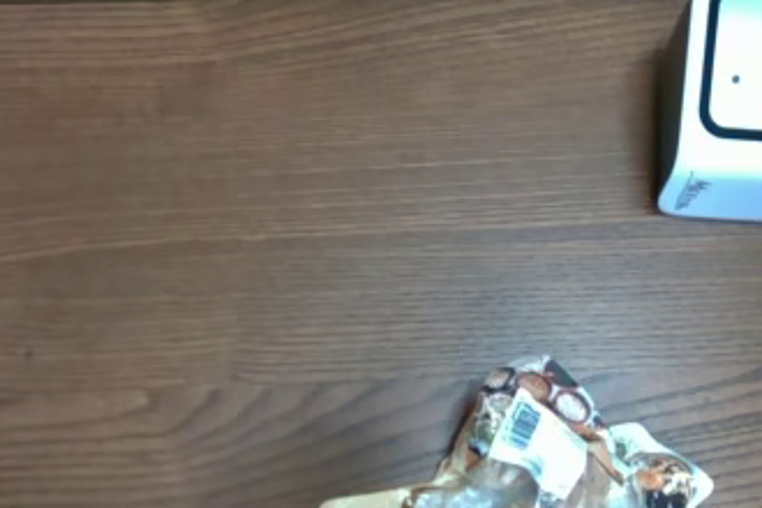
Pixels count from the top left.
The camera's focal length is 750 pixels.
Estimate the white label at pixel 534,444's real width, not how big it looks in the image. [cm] 3.2
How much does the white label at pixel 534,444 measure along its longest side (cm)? 5.2
